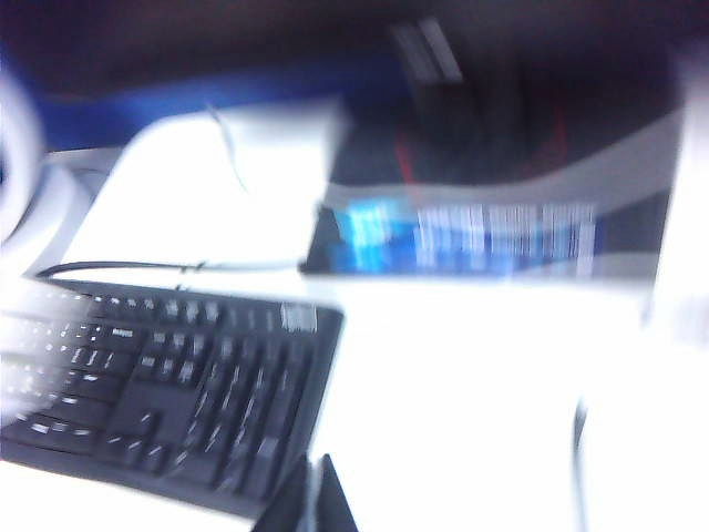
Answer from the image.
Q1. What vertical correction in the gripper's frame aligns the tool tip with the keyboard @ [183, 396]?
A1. It's 17.7 centimetres down in the gripper's frame.

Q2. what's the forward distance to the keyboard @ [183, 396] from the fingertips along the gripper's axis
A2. Around 18.4 centimetres to go.

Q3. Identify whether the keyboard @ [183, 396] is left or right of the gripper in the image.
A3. From what I can see, left.

